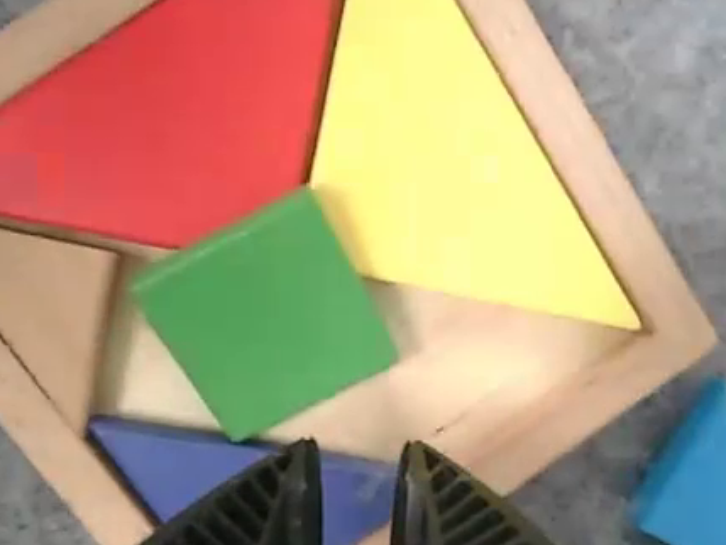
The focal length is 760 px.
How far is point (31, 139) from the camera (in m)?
0.130
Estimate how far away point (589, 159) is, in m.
0.144
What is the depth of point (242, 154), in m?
0.135
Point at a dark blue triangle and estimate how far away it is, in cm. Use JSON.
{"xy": [185, 456], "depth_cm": 14.2}
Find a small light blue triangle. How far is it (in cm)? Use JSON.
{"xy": [701, 481], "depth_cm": 15.7}
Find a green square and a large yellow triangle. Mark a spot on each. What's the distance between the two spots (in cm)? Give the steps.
Green square: pixel (264, 313), depth ~ 13.6 cm
Large yellow triangle: pixel (447, 161), depth ~ 14.0 cm
Gap in the image plane ~ 4.3 cm
Depth gap = 14.0 - 13.6 = 0.4 cm
Straight-line distance = sqrt(gap in the image plane**2 + depth gap**2) = sqrt(4.3**2 + 0.4**2) = 4.3 cm
